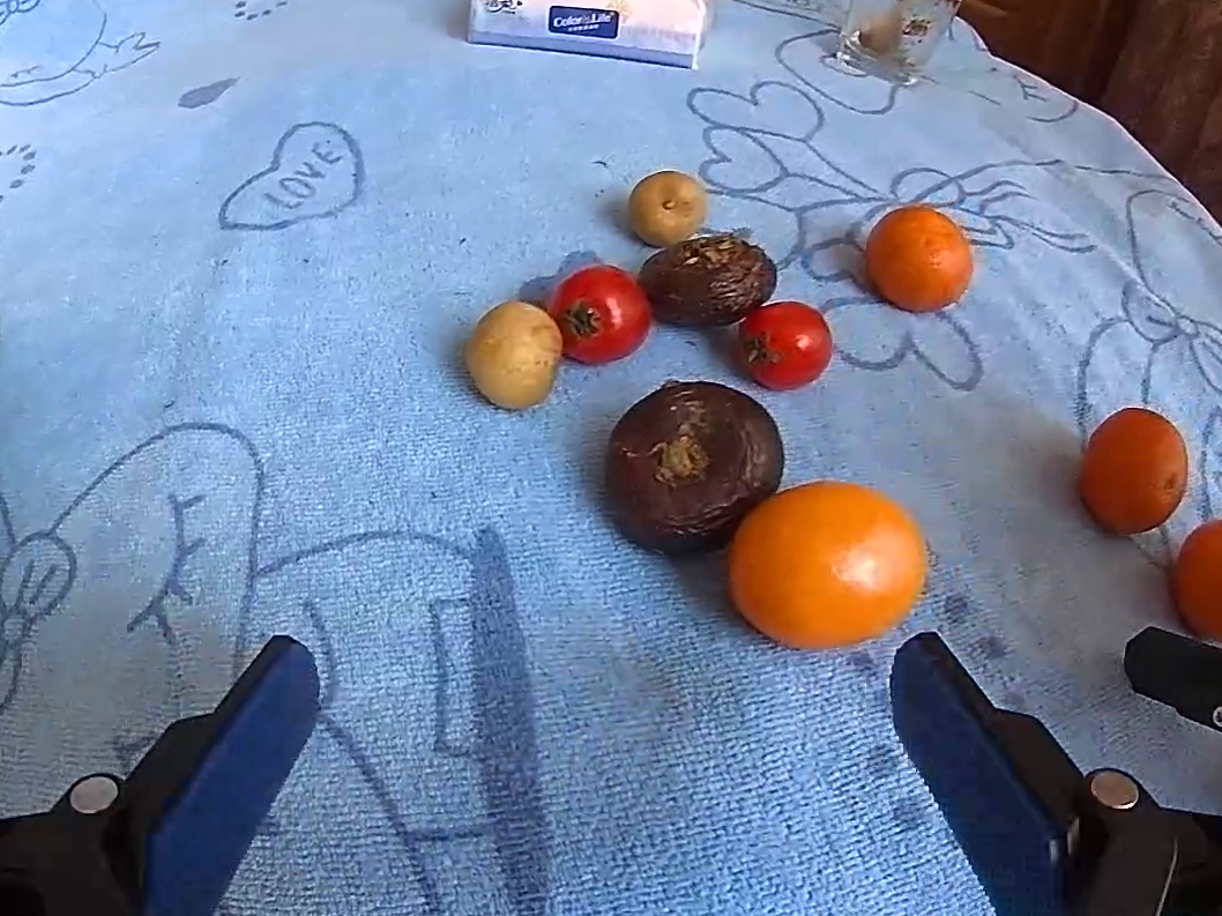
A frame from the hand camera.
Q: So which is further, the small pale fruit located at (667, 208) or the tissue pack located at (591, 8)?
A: The tissue pack.
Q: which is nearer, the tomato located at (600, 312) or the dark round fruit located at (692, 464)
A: The dark round fruit.
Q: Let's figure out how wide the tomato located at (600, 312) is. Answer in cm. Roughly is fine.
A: Approx. 3 centimeters.
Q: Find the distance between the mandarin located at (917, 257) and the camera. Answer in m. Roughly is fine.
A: Approx. 0.22 meters.
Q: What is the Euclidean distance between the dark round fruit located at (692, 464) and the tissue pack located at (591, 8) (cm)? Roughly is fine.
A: Approx. 29 centimeters.
